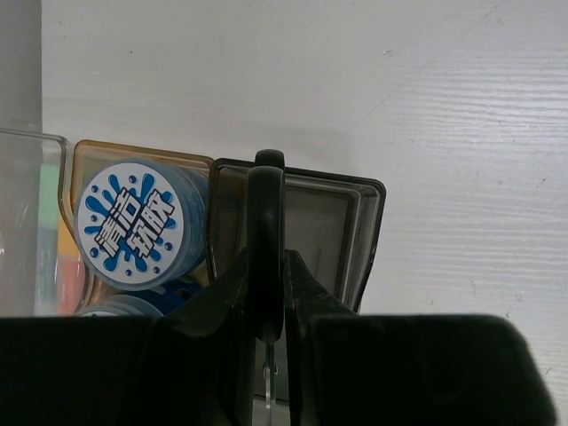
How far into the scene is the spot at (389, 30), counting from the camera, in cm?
20.6 cm.
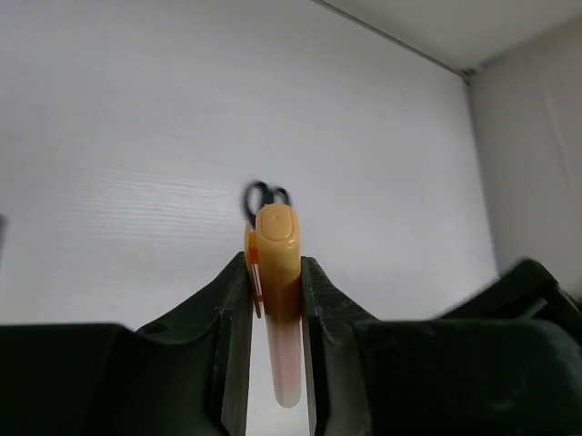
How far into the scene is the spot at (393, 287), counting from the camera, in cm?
56.6 cm.
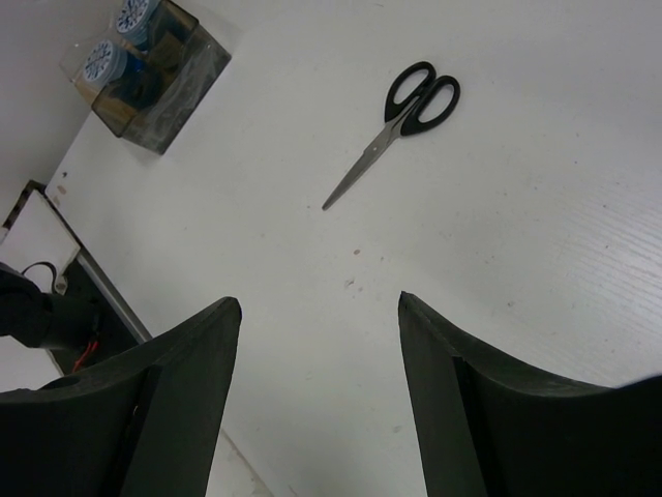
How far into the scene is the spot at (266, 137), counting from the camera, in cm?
43.7 cm.
